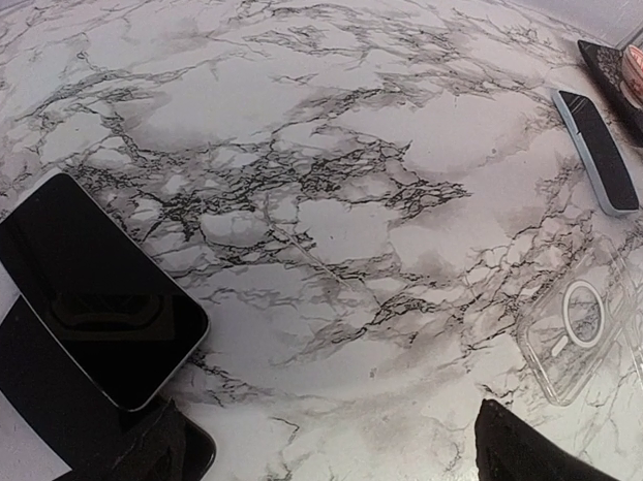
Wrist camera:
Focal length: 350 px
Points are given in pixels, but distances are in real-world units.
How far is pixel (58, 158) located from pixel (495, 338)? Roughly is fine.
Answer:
0.32 m
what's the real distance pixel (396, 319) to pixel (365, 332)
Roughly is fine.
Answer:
0.02 m
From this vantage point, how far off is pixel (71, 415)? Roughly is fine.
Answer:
0.14 m
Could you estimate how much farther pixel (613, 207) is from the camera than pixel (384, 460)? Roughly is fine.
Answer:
0.09 m
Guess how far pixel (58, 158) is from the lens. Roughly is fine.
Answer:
0.19 m
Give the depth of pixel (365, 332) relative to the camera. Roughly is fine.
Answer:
0.19 m
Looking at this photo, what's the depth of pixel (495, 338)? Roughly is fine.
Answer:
0.20 m
